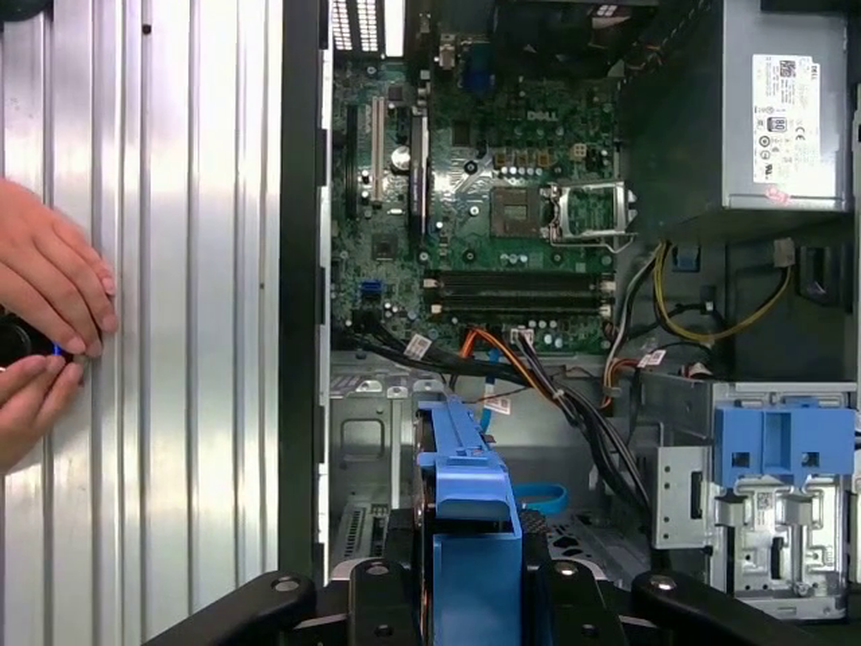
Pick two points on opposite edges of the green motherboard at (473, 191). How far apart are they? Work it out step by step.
Physical span ~ 19.7 cm
Endpoints: (468, 325), (477, 92)
Apparent span = sqrt((477 - 468)**2 + (325 - 92)**2) = 233 px
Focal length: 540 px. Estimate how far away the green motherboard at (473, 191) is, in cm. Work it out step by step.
Distance from the camera = focal length * physical span / apparent span = 540 * 19.7 / 233 = 45.7 cm
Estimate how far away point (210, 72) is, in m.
0.456
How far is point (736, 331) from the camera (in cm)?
40.8
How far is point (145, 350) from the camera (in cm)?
45.6
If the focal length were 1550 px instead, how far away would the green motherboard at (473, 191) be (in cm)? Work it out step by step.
Distance from the camera = focal length * physical span / apparent span = 1550 * 19.7 / 233 = 131.1 cm
